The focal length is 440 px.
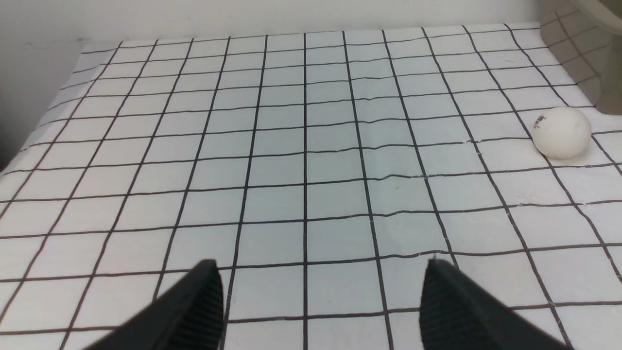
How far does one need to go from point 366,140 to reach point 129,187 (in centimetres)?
19.2

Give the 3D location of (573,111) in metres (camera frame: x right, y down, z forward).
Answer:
(0.192, -0.052, 0.326)

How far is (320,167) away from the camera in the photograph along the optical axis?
1.134 feet

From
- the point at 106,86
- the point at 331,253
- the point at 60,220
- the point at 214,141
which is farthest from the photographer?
the point at 106,86

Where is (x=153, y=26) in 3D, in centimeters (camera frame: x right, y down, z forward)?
(-19.2, -18.6, 53.1)

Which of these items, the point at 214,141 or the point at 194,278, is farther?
the point at 214,141

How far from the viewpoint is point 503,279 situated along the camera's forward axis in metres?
0.262

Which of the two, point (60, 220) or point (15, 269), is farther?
point (60, 220)

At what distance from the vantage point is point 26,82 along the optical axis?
57.5 cm

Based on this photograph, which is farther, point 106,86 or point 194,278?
point 106,86

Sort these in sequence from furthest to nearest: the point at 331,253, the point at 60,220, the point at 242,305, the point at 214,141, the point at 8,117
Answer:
the point at 8,117 → the point at 214,141 → the point at 60,220 → the point at 331,253 → the point at 242,305

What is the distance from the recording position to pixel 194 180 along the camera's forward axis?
1.121 ft

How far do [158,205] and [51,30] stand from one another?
1.166 ft

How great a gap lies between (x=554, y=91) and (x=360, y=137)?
19.4cm

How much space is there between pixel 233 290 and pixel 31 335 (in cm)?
11.4

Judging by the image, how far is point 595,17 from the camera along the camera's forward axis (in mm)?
325

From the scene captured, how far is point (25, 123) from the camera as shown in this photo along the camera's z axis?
61.8cm

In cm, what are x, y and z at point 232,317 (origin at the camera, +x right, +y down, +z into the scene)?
(-4.6, 7.8, 25.0)

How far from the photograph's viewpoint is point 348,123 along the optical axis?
1.276ft

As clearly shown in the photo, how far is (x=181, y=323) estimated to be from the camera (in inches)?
3.41

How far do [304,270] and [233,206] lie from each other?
0.258 ft

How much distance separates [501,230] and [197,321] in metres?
0.245

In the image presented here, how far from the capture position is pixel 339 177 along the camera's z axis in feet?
1.101
